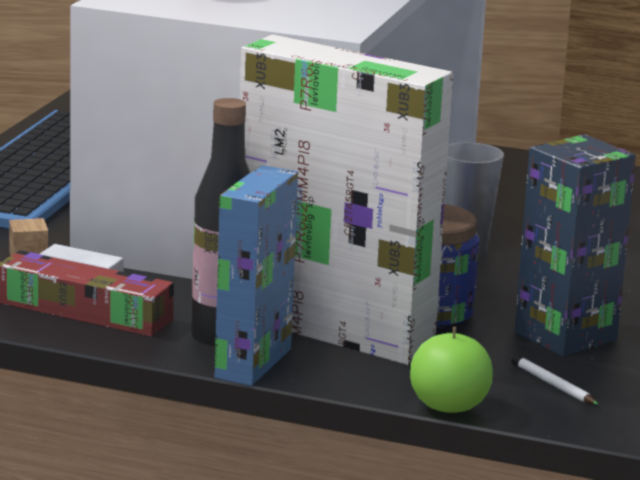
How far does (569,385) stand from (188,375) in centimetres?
34.7

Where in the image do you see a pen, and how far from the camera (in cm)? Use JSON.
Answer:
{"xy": [552, 379], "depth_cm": 203.1}

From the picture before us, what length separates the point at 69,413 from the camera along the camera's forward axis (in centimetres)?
386.2

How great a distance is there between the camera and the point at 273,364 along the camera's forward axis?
204.9 cm

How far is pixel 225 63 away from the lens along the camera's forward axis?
2.15 m

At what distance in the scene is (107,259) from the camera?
2.17 meters

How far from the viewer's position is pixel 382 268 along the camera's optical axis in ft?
6.71

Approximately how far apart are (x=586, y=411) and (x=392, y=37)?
0.77 meters

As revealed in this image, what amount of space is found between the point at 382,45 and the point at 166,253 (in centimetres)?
51.9

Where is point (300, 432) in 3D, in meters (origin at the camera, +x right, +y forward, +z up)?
(-0.034, 3.831, -0.333)

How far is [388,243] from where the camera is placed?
6.678ft

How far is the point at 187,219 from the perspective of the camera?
7.276ft

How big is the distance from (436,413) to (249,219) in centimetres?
24.0

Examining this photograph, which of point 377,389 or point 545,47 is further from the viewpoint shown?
point 545,47

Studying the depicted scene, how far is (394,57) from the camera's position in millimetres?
2635

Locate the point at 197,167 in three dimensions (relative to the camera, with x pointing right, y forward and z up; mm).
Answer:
(-121, 2195, 72)

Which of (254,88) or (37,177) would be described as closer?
(254,88)
